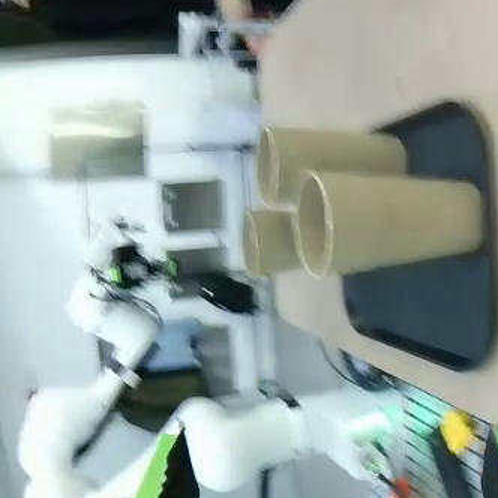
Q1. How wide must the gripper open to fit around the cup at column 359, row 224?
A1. about 7.4 centimeters

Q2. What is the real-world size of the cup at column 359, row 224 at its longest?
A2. about 17.0 centimeters

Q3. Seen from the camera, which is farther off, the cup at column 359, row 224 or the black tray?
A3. the black tray

